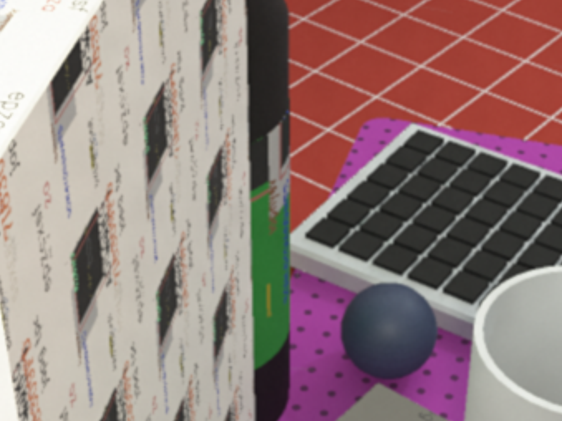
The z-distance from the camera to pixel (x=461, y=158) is 0.746 metres.
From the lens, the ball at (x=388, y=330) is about 0.608 metres away.
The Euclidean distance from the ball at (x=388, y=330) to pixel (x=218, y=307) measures 0.145 metres.
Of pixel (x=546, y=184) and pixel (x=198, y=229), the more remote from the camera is pixel (x=546, y=184).
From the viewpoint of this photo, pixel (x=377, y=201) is 0.715 metres away.
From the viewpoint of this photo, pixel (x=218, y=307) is 0.481 metres away.
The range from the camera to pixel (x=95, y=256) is 0.336 metres.
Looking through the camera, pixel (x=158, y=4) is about 0.364 metres away.
